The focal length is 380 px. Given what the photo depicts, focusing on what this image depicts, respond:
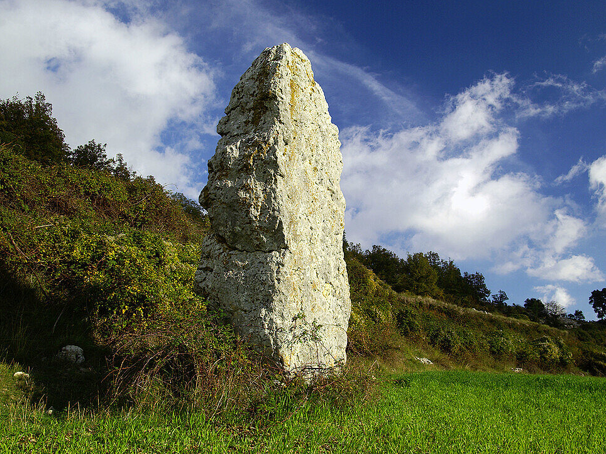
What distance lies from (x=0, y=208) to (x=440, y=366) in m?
14.9

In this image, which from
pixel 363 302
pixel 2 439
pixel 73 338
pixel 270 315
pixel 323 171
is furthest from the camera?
pixel 363 302

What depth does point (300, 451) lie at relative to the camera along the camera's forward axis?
10.9ft

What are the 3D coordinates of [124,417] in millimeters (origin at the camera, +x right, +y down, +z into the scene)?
(-1866, 1998, 4027)

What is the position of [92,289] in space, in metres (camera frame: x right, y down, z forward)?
(-4.43, 1.32, 8.10)

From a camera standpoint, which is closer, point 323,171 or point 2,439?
point 2,439

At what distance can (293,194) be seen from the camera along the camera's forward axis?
5.29 m

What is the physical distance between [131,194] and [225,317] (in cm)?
977

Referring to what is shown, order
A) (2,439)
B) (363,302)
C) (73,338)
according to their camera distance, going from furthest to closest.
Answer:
(363,302) > (73,338) > (2,439)

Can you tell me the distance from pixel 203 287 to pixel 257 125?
247 cm

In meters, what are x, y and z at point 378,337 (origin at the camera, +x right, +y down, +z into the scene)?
(2.77, 4.06, 13.69)

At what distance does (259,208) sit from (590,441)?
481 centimetres

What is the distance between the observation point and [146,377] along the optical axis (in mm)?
4449

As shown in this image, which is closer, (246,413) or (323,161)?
(246,413)

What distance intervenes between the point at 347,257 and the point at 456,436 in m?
17.0

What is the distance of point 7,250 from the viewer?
806 cm

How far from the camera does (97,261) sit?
8.14 meters

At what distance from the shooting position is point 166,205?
13.2 metres

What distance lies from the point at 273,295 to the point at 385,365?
28.9 feet

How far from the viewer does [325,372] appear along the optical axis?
4.74 meters

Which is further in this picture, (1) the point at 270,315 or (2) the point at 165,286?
(2) the point at 165,286

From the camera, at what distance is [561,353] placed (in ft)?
62.2

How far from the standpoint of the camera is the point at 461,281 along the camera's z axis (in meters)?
31.2
